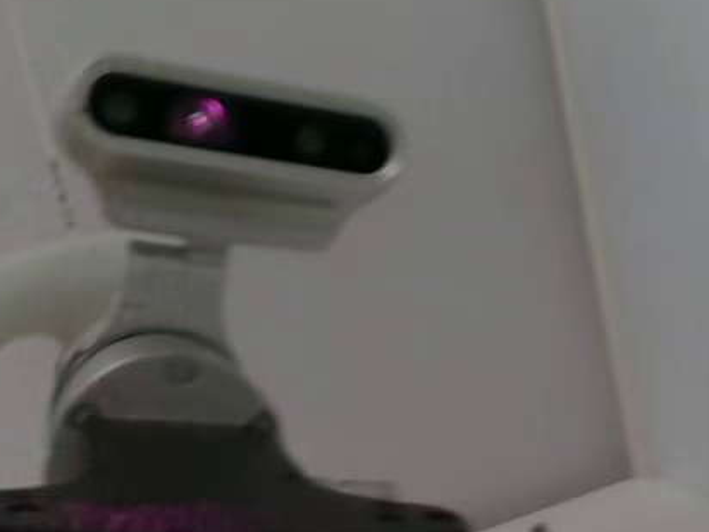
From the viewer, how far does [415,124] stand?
2.412ft

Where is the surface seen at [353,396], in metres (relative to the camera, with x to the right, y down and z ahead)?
(-0.001, 0.094, 0.742)

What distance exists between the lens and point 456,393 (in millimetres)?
759

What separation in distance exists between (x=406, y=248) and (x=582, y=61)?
0.586 feet

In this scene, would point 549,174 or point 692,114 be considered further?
point 549,174

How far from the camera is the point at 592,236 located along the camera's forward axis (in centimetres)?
76.9

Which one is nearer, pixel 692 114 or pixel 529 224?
pixel 692 114

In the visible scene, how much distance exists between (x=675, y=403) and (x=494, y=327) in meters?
0.14

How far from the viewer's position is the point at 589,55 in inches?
28.12

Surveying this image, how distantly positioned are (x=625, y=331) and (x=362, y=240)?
207 mm

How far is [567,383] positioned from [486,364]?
6.8 centimetres

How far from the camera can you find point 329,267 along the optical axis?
730mm

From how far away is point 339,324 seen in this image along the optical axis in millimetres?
735

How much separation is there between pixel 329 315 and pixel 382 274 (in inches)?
1.89

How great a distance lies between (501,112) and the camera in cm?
74.9

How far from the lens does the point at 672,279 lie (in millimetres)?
686

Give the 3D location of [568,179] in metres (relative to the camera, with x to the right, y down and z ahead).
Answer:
(0.158, -0.064, 0.765)

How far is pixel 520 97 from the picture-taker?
751 millimetres

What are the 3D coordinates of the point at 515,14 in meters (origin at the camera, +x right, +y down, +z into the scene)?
(0.115, -0.179, 0.745)

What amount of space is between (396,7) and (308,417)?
291mm
